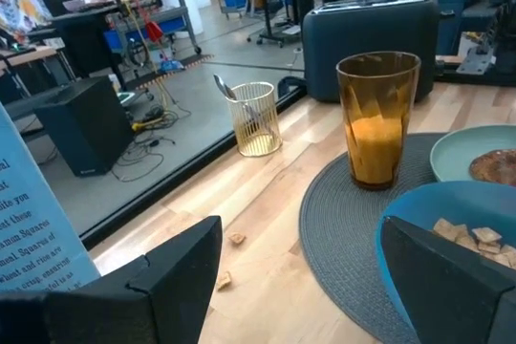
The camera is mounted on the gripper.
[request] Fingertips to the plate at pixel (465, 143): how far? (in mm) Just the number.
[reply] 422
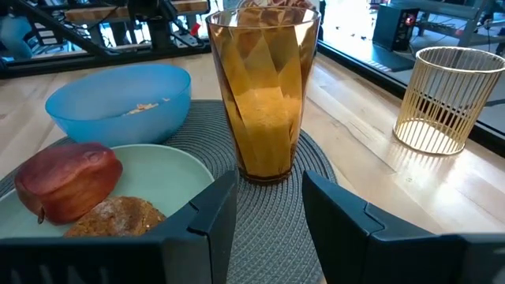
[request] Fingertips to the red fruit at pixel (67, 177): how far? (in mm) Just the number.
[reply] 185
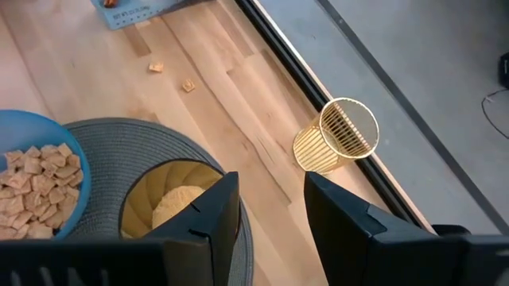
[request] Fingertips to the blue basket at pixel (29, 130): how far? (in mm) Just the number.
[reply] 349
